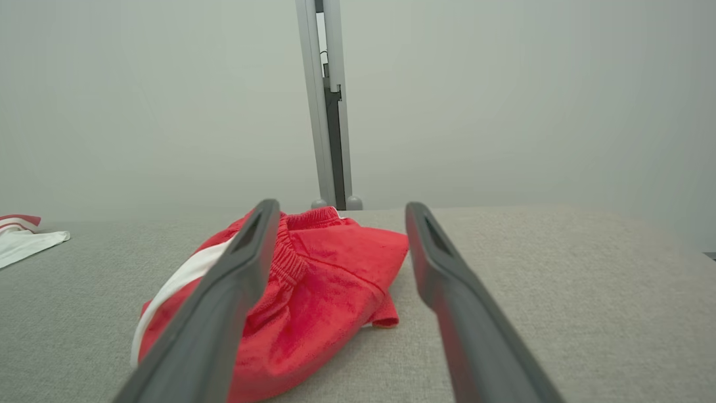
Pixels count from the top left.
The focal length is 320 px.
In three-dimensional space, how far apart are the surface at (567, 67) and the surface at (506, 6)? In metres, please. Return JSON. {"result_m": 0.166}
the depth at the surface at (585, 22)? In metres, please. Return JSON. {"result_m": 0.574}
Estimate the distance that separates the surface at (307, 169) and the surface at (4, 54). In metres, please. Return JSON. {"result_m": 0.724}
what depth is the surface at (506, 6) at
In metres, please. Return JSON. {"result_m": 0.572}
